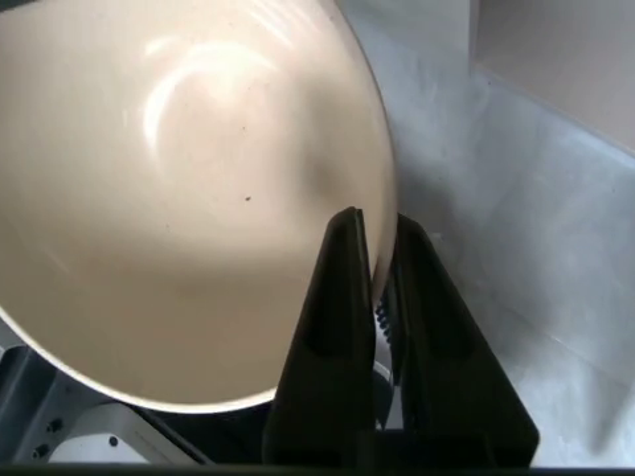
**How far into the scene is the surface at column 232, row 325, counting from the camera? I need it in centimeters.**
16.6 centimeters

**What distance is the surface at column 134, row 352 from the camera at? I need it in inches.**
6.3 inches

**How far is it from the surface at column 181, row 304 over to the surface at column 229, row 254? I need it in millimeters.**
27 millimeters

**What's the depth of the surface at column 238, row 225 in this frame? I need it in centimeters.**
18.4 centimeters

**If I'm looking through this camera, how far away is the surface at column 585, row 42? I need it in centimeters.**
46.4 centimeters

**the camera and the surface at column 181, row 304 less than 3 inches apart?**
no

